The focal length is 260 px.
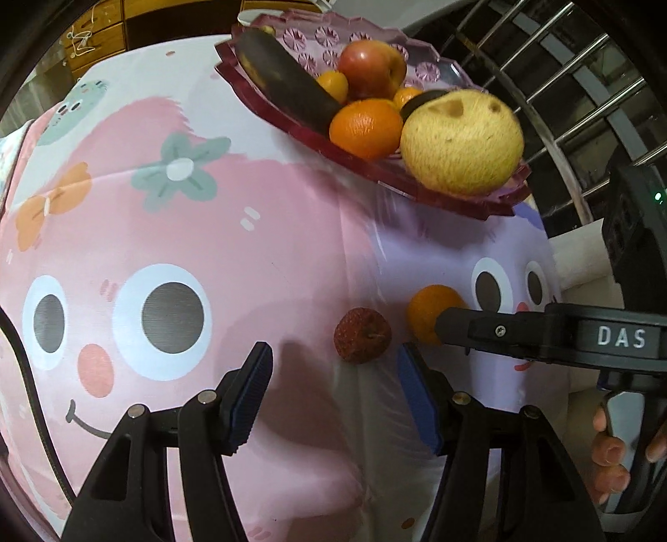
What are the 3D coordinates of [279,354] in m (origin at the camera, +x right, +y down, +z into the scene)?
(-0.030, 0.041, 0.141)

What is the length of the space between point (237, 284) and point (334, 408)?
94mm

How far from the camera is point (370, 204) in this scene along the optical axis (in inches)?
7.22

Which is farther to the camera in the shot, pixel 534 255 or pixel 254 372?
pixel 534 255

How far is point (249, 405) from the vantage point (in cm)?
8.2

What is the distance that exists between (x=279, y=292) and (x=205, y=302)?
4.4 centimetres

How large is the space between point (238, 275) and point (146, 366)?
81 mm

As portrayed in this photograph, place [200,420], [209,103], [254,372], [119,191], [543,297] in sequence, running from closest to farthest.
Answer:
1. [200,420]
2. [254,372]
3. [119,191]
4. [209,103]
5. [543,297]

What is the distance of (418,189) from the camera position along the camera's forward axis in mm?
106

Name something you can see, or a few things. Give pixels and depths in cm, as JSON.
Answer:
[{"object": "counter", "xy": [250, 234], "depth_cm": 15.2}, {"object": "lychee", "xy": [362, 336], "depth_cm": 13.1}]

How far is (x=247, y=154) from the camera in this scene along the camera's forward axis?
0.165 m

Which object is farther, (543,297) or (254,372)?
(543,297)

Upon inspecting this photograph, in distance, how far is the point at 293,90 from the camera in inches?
4.64

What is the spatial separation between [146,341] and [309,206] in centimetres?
13.6

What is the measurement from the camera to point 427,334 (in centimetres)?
14.6

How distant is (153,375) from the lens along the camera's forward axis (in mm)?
116

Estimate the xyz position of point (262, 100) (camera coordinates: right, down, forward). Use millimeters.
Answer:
(-32, -85, 95)

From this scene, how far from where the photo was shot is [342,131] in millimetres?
124
